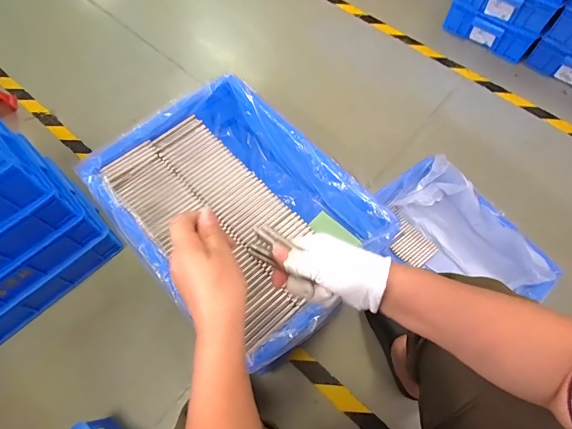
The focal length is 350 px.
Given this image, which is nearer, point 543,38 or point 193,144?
point 193,144

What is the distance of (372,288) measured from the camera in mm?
341

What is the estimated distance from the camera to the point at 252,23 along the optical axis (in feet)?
3.95

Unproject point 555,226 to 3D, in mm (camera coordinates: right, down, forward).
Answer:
(875, 39, 1146)

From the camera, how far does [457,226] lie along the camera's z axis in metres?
0.90

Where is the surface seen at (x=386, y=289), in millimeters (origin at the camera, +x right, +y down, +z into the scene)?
(99, 74, 346)

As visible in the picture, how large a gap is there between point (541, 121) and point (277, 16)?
0.89 metres

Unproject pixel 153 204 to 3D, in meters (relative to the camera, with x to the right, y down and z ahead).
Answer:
(-0.201, -0.015, 0.533)

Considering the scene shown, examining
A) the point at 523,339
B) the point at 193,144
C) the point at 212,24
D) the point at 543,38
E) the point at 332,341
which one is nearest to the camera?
the point at 523,339

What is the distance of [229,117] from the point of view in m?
0.69

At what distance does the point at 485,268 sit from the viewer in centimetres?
87.3

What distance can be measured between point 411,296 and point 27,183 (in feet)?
2.09

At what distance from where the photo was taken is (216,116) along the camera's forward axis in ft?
2.20

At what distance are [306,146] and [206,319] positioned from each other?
336mm

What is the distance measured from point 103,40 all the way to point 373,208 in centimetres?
122.4

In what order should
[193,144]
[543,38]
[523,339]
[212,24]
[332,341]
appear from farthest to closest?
[212,24] > [543,38] > [332,341] > [193,144] > [523,339]

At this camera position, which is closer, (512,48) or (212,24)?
(512,48)

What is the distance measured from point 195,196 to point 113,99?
783mm

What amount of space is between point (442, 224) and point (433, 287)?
0.63m

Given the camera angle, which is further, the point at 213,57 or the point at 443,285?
the point at 213,57

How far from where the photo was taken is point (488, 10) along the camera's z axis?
3.573ft

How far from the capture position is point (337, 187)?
54.1cm

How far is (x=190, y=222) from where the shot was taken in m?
0.35
